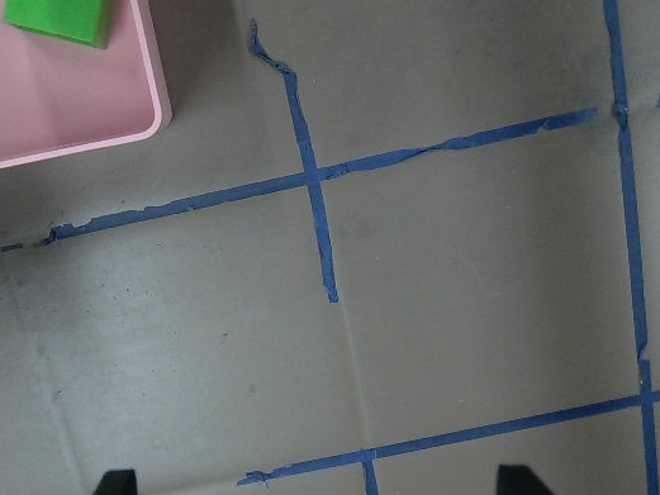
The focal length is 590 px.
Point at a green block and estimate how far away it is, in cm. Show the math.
Position in the image: (58, 4)
Endpoints: (4, 6), (110, 6)
Apparent size = 110 - 4 = 106 px
Real size: about 6.9 cm
Depth = focal length * real size / apparent size = 590 * 6.9 / 106 = 38.4 cm
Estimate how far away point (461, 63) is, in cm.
43.0
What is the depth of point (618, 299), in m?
0.467
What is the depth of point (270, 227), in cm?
45.5
